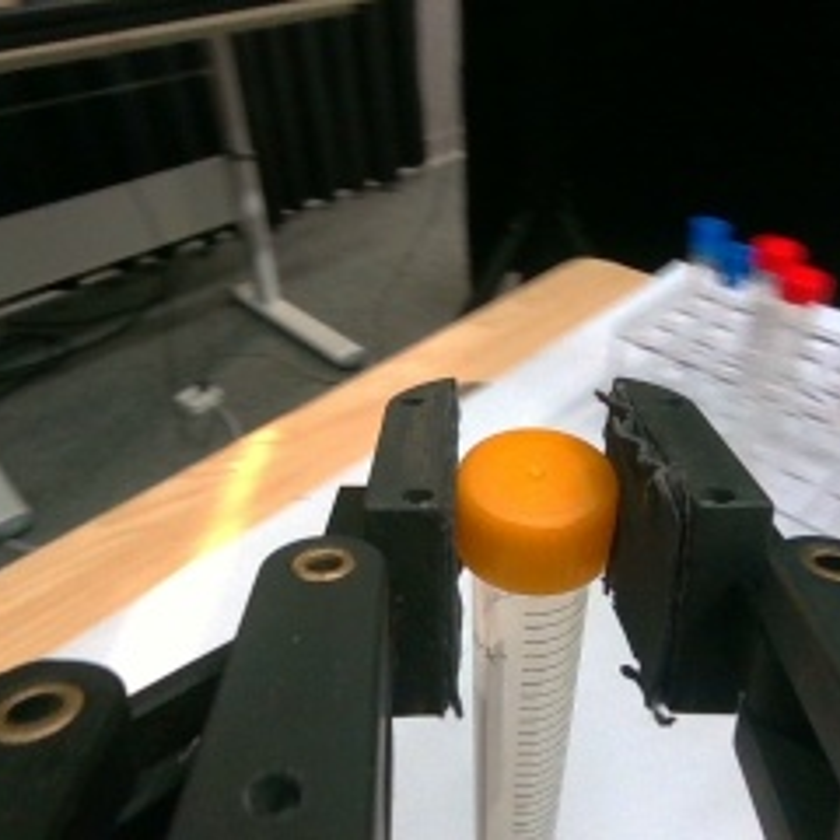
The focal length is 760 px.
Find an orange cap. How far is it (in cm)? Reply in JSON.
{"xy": [533, 509], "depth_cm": 9.1}
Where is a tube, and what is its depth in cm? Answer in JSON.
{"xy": [526, 649], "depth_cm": 9.8}
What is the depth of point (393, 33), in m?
2.386
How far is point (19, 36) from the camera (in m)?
0.949
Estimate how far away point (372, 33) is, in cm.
233.3
